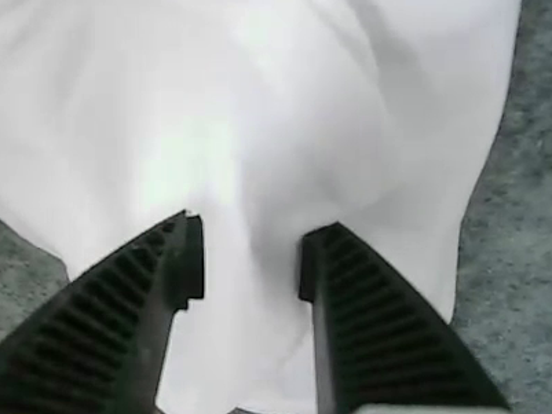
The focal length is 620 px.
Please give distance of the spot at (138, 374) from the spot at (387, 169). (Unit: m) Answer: 0.065
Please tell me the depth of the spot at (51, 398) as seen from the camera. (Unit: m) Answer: 0.087
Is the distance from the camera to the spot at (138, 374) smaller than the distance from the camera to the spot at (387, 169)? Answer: yes
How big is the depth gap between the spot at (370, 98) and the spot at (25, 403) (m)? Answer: 0.036
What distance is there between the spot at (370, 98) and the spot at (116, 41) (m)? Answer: 0.053
